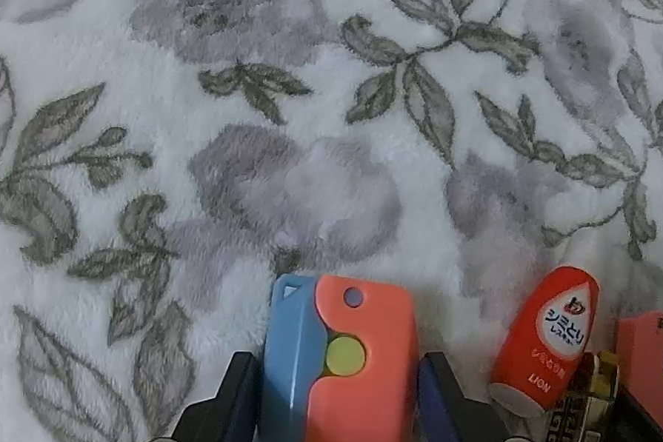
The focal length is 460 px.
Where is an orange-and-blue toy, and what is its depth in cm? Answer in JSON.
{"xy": [342, 339], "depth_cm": 11.4}
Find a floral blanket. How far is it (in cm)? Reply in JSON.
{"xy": [128, 35], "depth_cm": 13.5}
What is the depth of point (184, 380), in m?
0.120
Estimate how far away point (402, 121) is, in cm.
15.6
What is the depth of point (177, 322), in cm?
12.3
